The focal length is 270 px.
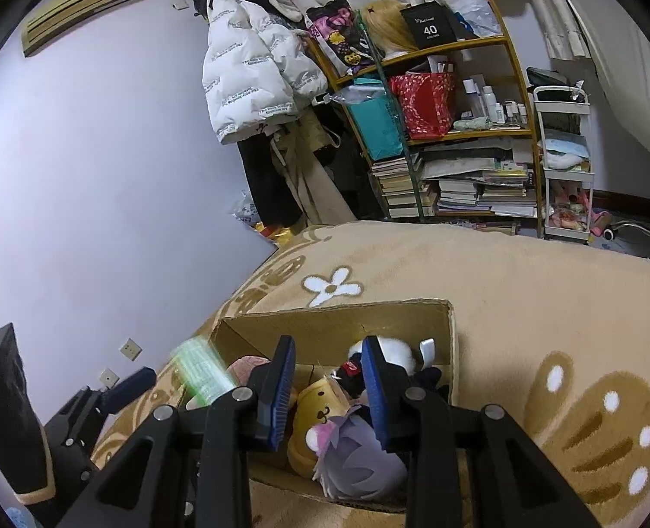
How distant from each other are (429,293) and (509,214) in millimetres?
766

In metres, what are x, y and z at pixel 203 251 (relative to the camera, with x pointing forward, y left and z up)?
(1.181, 0.581, 0.062)

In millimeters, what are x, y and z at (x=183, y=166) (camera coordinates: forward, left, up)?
(1054, 653, 458)

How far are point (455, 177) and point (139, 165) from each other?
131.9 cm

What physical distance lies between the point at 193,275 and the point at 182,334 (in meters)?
0.303

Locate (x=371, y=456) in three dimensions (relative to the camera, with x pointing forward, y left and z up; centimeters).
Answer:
(11.2, -2.4, -10.0)

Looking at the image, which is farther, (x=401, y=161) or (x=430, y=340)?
(x=401, y=161)

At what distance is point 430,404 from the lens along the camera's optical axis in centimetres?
6.8

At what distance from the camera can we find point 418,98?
0.743m

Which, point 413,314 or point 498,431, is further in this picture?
point 413,314

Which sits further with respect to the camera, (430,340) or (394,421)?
(430,340)

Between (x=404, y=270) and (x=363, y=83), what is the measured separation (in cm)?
77.5

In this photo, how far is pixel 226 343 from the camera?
282 mm

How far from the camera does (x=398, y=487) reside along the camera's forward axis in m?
0.109

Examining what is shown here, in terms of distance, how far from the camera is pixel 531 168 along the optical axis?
0.698m

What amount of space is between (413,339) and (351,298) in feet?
0.584

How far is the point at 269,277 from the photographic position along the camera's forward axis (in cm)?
55.6

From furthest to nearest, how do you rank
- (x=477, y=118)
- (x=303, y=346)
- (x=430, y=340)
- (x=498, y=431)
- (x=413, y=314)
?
(x=477, y=118)
(x=303, y=346)
(x=413, y=314)
(x=430, y=340)
(x=498, y=431)

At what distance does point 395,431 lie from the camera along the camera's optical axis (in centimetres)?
6.3

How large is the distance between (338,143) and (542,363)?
1127 millimetres

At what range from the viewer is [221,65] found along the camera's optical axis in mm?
678

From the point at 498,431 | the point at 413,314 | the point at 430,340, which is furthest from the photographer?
the point at 413,314

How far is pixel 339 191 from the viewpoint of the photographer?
1.169m
